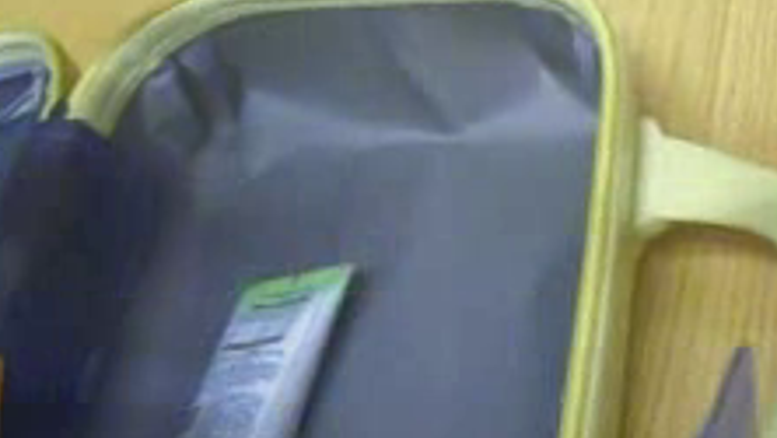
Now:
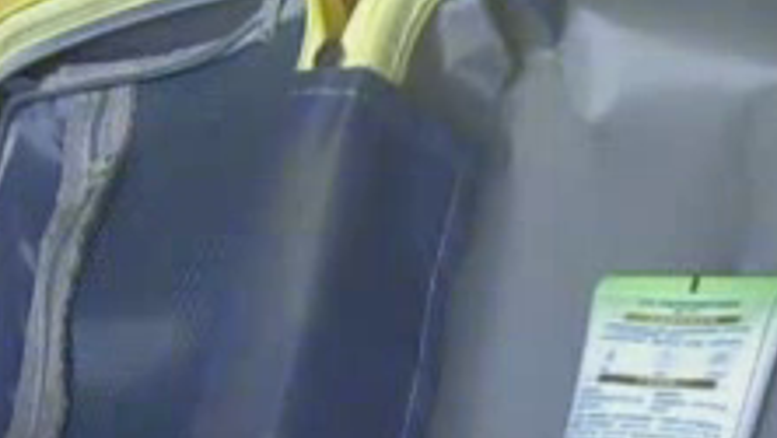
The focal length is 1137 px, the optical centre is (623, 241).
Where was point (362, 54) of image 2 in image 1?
[80, 111]
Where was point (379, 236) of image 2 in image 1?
[73, 238]
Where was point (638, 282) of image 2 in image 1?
[262, 284]
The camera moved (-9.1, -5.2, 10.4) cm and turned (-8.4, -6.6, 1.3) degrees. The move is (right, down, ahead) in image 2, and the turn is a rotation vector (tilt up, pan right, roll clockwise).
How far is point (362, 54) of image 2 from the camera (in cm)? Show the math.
Match in image 1: (80, 111)
Lens distortion: too large to triangulate
Depth by eye ≈ 29.8 cm
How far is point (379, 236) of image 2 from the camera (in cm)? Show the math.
Match in image 1: (73, 238)
Lens distortion: too large to triangulate
Depth by eye ≈ 28.7 cm
